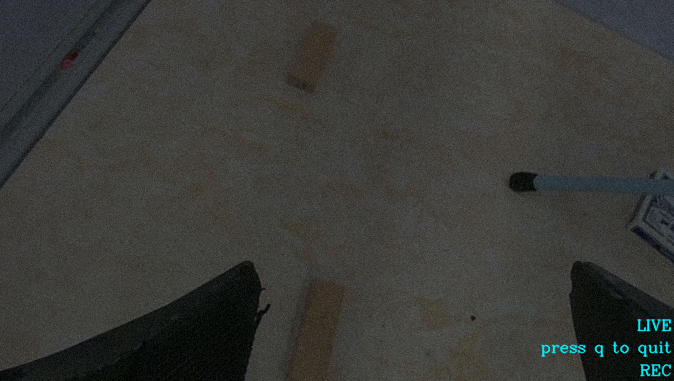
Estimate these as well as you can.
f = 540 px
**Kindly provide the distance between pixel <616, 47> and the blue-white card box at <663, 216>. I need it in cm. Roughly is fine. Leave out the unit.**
26

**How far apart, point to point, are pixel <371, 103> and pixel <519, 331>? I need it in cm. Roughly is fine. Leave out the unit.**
25

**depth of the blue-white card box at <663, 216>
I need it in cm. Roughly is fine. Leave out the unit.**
51

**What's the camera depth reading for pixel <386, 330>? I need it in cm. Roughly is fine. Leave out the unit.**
41

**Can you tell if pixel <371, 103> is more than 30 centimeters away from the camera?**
Yes.

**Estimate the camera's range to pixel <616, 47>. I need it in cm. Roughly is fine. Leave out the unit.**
65

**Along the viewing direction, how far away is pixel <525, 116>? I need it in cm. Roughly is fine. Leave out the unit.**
55

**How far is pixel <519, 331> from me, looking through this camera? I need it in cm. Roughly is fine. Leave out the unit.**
43

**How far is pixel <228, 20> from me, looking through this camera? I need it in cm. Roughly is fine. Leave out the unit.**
52

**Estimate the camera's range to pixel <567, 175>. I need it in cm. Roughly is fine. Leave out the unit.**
49

